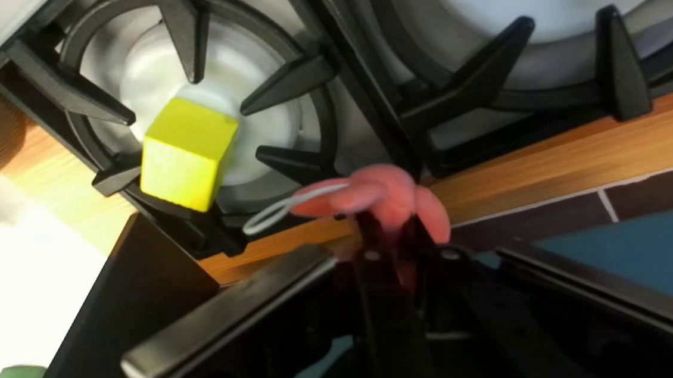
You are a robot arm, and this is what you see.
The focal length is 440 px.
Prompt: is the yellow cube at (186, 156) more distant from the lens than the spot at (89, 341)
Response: no

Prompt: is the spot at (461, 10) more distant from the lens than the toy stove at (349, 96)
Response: no

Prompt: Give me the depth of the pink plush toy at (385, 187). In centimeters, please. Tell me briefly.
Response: The pink plush toy at (385, 187) has a depth from the camera of 15.6 centimeters.

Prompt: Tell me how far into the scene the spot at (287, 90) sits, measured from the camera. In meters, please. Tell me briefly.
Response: The camera is separated from the spot at (287, 90) by 0.153 meters.

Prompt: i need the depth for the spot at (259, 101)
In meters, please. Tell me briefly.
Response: In camera coordinates, the spot at (259, 101) has a depth of 0.157 meters.

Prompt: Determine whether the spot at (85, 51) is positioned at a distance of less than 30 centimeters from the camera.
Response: yes

